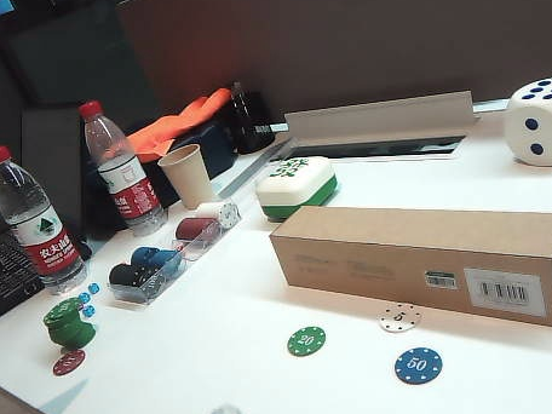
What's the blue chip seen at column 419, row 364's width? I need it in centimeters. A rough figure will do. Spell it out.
four centimetres

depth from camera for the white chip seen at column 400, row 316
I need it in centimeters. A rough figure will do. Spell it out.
fifty-one centimetres

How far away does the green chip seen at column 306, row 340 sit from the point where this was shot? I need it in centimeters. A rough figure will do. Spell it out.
fifty-three centimetres

